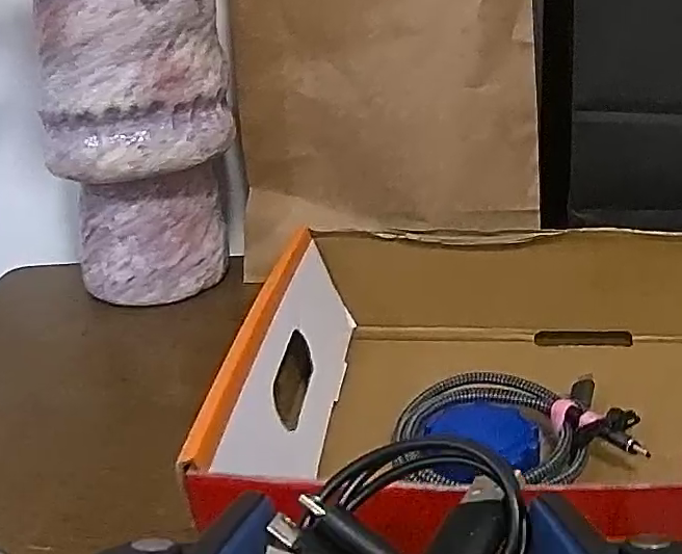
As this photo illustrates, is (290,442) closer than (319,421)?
Yes

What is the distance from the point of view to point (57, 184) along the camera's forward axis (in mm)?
621

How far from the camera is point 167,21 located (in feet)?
1.493

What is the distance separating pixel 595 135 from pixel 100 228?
330mm

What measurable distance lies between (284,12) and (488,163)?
0.565ft

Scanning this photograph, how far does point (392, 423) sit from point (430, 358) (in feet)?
0.223

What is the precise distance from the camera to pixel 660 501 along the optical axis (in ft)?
0.707

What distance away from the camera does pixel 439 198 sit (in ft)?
1.683

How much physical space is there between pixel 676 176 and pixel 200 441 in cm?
35.5

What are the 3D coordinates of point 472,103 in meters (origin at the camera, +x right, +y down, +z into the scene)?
(0.085, -0.114, 0.495)

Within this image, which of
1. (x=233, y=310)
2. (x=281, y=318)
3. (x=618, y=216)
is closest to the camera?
(x=281, y=318)

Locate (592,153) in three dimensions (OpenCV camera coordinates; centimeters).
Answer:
(15.4, -7.8, 45.9)

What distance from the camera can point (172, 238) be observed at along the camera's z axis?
20.31 inches

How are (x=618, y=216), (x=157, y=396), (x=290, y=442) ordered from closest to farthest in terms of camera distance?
(x=290, y=442) < (x=157, y=396) < (x=618, y=216)

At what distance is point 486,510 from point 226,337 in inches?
13.62

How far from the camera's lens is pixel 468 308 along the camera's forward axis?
449 millimetres

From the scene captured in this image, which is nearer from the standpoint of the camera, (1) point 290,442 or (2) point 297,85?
(1) point 290,442

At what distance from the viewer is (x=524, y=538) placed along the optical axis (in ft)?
0.453

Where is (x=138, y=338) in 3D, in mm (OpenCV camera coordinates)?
(-130, 38, 486)

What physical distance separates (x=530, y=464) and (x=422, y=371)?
0.363 feet

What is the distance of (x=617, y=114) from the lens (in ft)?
1.477

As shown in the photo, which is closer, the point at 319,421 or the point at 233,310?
the point at 319,421

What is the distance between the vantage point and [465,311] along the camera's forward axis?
0.450m
